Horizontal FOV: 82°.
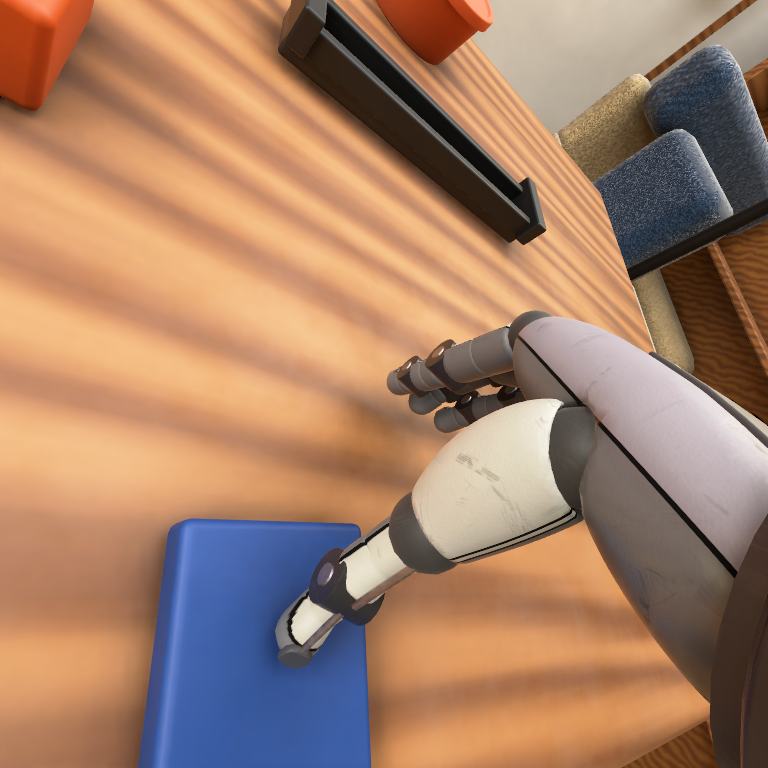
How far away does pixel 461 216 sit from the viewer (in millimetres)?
325

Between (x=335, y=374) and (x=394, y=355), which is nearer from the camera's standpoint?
(x=335, y=374)

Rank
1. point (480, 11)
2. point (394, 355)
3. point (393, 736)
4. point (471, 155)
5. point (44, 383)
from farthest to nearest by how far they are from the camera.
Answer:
point (480, 11) → point (471, 155) → point (394, 355) → point (393, 736) → point (44, 383)

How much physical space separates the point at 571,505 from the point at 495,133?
1.561 feet

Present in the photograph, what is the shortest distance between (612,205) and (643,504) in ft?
4.306

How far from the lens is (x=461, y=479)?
8.3cm

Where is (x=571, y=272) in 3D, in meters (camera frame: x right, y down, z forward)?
(0.197, -0.117, 0.460)

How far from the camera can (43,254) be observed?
0.411 feet

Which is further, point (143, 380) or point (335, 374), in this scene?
point (335, 374)

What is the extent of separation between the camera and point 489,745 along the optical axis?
17.0 cm

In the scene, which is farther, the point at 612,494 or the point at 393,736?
the point at 393,736

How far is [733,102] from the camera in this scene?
3.542 feet

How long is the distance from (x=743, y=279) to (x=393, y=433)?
180.9cm

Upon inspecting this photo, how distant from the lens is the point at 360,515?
16.8 centimetres

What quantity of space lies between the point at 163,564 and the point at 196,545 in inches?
0.58

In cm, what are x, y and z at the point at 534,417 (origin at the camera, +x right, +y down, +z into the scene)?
(2.7, 0.6, 7.9)

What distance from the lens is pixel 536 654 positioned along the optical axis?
0.208 meters

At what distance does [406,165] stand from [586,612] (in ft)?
0.980

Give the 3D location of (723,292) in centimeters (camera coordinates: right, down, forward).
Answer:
(117.6, -31.7, 151.7)

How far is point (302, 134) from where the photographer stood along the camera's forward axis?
0.229 metres

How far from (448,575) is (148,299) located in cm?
15.8

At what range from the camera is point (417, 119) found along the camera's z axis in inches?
10.62

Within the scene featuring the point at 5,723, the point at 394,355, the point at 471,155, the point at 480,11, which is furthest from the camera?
the point at 480,11
